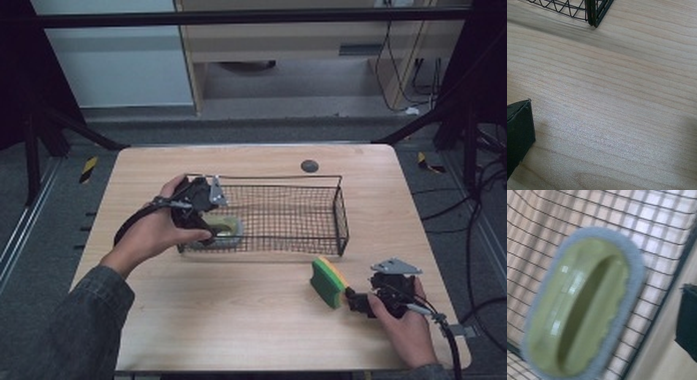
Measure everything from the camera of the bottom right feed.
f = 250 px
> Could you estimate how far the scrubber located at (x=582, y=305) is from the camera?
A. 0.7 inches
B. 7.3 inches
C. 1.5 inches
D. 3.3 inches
B.
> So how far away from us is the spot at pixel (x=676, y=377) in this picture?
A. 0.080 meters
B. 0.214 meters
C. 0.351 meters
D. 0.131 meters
B.
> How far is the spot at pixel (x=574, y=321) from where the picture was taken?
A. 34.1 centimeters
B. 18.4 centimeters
B.
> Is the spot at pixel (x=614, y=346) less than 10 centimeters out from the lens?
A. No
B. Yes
A.
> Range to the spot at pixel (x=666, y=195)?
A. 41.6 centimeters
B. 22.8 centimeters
B.
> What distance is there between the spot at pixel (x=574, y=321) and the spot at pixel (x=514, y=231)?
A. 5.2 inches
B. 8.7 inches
A.
